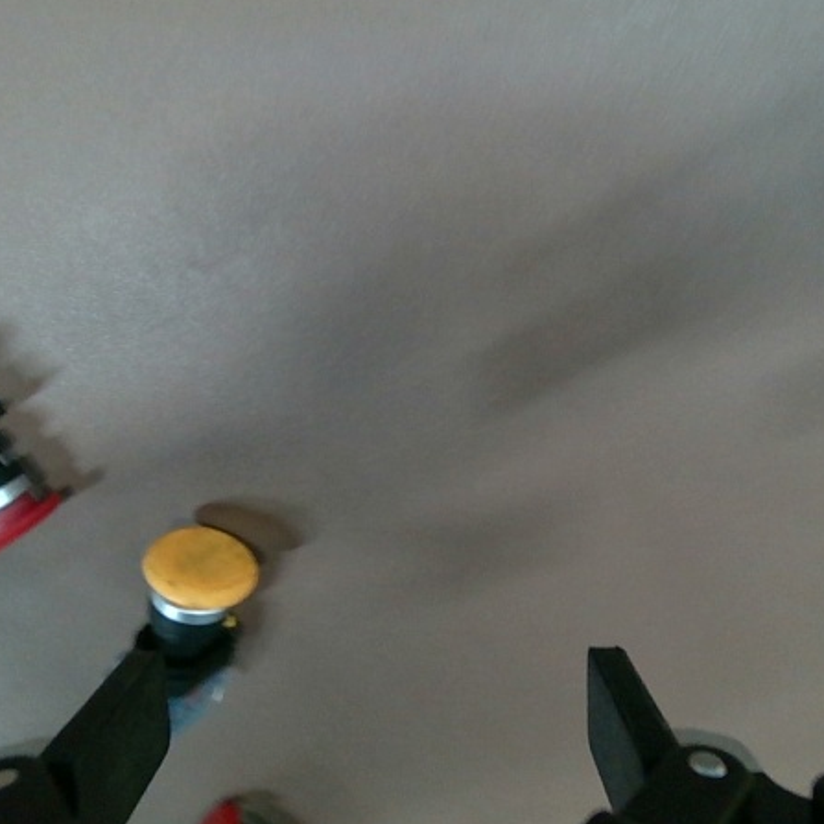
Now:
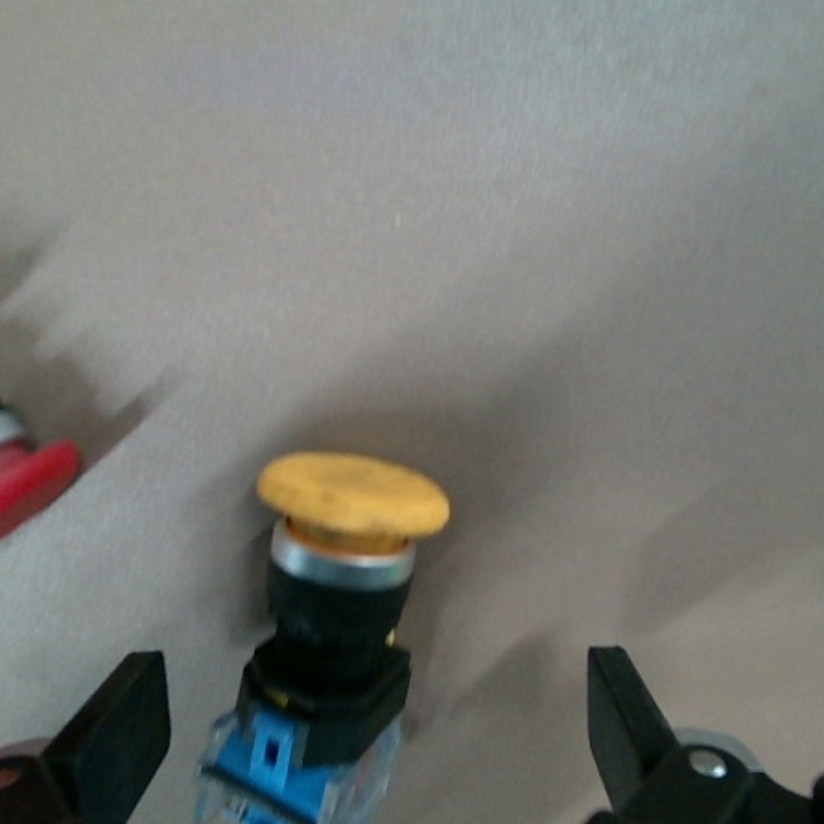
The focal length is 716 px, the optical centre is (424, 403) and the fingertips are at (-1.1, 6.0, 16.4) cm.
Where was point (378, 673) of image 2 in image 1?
[207, 654]
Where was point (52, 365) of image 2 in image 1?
[49, 441]
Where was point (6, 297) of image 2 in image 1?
[24, 400]
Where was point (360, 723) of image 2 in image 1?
[191, 679]
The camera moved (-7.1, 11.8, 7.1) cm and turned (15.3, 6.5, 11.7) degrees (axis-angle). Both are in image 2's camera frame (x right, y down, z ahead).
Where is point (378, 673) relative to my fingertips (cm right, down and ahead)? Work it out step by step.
Match in image 1: (207, 654)
Lens distortion: small
Corrected for the turn = (207, 654) rotated by (-15.3, -6.5, -11.7) degrees = (162, 973)
Disparity in y = 973 − 673 = 300 px
Pixels from centre = 973 − 403 = 570 px
Depth = (focal length × move down − pixels from centre × move ahead) / disparity = (716 × 11.8 − 570 × 7.1) / 300 = (8448.8 − 4047) / 300 = 4401.8 / 300 = 14.7 cm
Right of the camera = (x − centre x) × depth / focal length = (378 − 424) × 14.7 / 716 = -0.9 cm
Down from the camera = (y − centre y) × depth / focal length = (673 − 403) × 14.7 / 716 = 5.5 cm
Offset = (right, down, depth) − fingertips = (-0.9, 5.5, 14.7) − (-1.1, 6.0, 16.4) = (0.2, -0.5, -1.7) cm
Is that point where the fingertips would close? yes
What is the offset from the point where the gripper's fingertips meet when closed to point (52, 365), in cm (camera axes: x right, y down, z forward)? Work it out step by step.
Match in image 1: (49, 441)
Lens distortion: small
Corrected for the turn = (49, 441) rotated by (-15.3, -6.5, -11.7) degrees = (-54, 747)
Disparity in y = 747 − 365 = 382 px
Pixels from centre = 747 − 403 = 344 px
Depth = (focal length × move down − pixels from centre × move ahead) / disparity = (716 × 11.8 − 344 × 7.1) / 382 = (8448.8 − 2442.4) / 382 = 6006.4 / 382 = 15.7 cm
Right of the camera = (x − centre x) × depth / focal length = (52 − 424) × 15.7 / 716 = -8.2 cm
Down from the camera = (y − centre y) × depth / focal length = (365 − 403) × 15.7 / 716 = -0.8 cm
Offset = (right, down, depth) − fingertips = (-8.2, -0.8, 15.7) − (-1.1, 6.0, 16.4) = (-7.1, -6.8, -0.7) cm
Is that point where the fingertips would close? no
